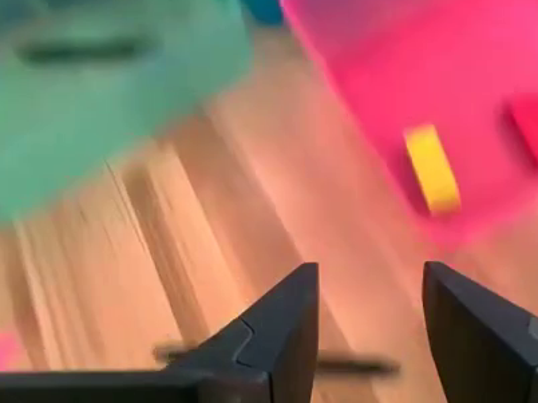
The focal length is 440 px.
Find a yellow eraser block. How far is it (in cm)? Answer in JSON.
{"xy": [435, 176], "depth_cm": 26.2}
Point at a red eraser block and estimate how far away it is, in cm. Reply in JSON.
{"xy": [535, 125], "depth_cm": 26.1}
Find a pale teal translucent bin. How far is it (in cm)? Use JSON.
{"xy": [15, 123], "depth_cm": 35.6}
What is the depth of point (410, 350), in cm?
23.9
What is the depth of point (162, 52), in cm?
26.8
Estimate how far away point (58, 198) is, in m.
0.32
